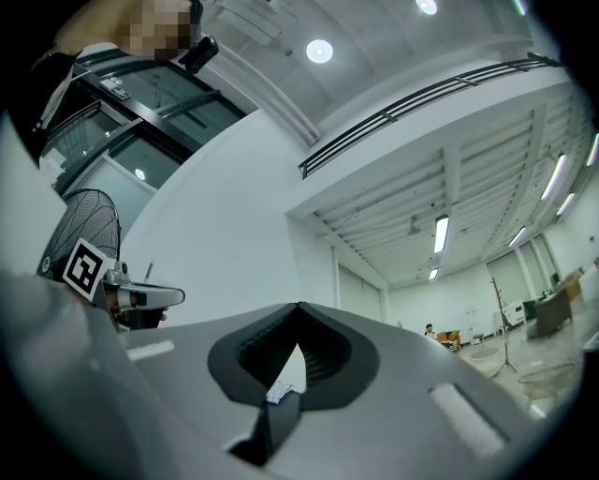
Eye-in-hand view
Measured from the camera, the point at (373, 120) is 6 ft away.
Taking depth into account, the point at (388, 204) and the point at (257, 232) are 6 ft apart.
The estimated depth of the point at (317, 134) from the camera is 10 ft.
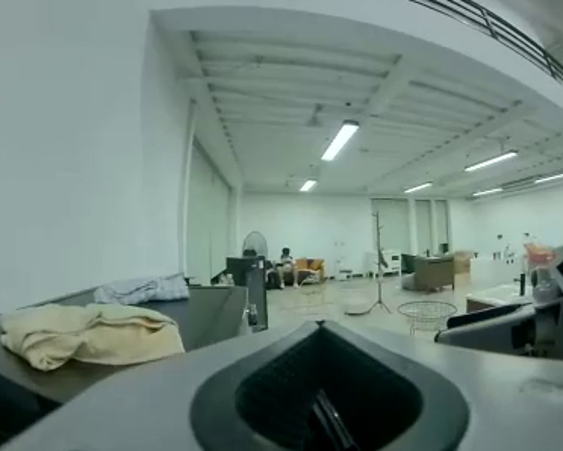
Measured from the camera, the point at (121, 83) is 3 ft away.
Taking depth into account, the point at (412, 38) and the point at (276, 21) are 3 ft apart.
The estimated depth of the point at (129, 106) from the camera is 4 ft.
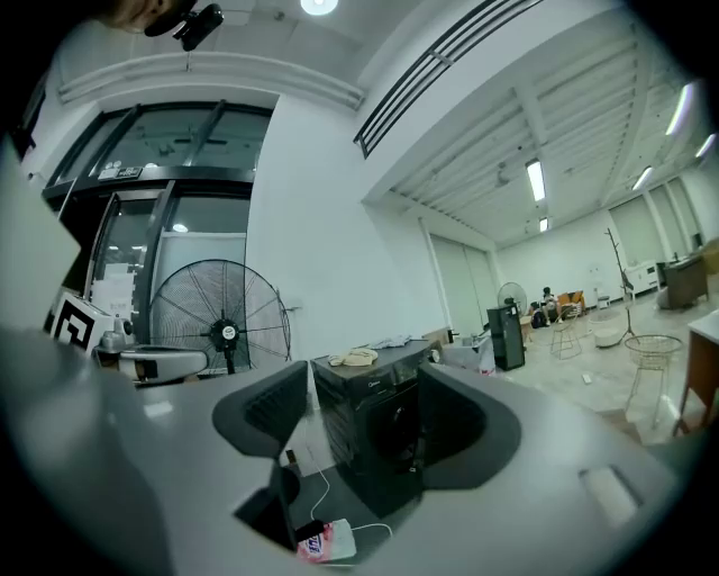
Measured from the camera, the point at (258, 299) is 4 ft away.
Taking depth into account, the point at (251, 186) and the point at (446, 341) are 10 ft apart.
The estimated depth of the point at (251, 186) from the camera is 5 ft.
